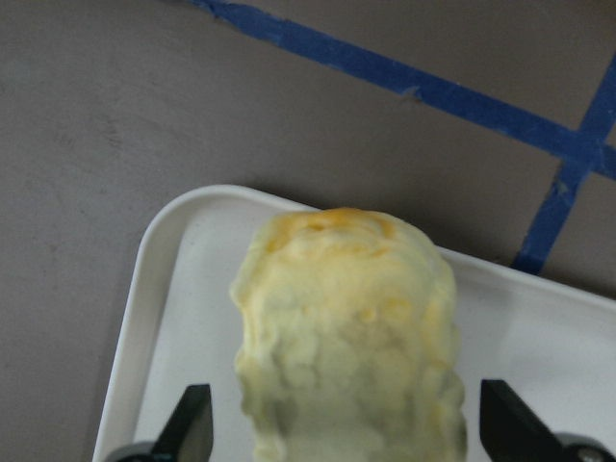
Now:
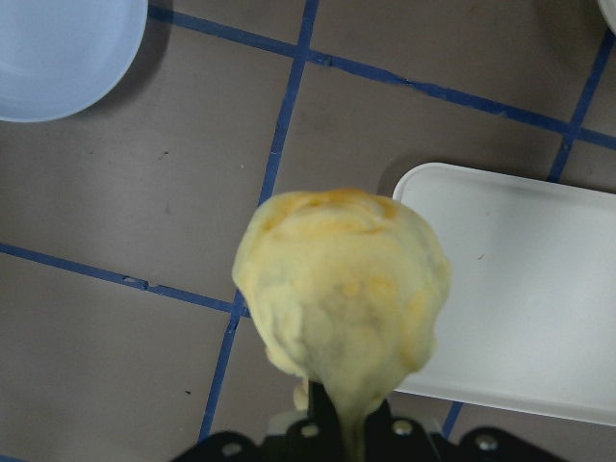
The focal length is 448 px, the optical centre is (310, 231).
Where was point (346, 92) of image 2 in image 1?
[72, 13]
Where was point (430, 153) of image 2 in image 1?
[243, 166]
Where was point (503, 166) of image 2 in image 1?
[409, 215]
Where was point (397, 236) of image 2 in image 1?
moved
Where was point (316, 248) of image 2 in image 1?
moved
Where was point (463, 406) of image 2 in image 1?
out of view
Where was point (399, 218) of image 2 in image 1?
moved
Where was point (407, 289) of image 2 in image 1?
moved
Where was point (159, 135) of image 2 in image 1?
out of view
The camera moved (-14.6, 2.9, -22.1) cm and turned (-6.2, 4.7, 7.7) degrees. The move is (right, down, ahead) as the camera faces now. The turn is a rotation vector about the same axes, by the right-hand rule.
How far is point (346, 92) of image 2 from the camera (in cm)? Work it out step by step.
Match in image 1: (72, 13)
Lens distortion: small
Corrected for the turn = (72, 13) rotated by (6.2, -4.7, -7.7) degrees = (-28, -23)
Disparity in x = -28 − 346 = -374 px
Pixels from centre = -28 − 310 = -338 px
Depth = (focal length × move right − pixels from centre × move ahead) / disparity = (448 × (-14.6) − (-338) × (-22.1)) / (-374) = (-6540.8 − 7469.8) / (-374) = -14010.6 / (-374) = 37.5 cm
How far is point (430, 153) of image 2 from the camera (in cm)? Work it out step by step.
Match in image 1: (243, 166)
Lens distortion: small
Corrected for the turn = (243, 166) rotated by (6.2, -4.7, -7.7) degrees = (191, 127)
Disparity in x = 191 − 430 = -239 px
Pixels from centre = 191 − 310 = -119 px
Depth = (focal length × move right − pixels from centre × move ahead) / disparity = (448 × (-14.6) − (-119) × (-22.1)) / (-239) = (-6540.8 − 2629.9) / (-239) = -9170.7 / (-239) = 38.4 cm
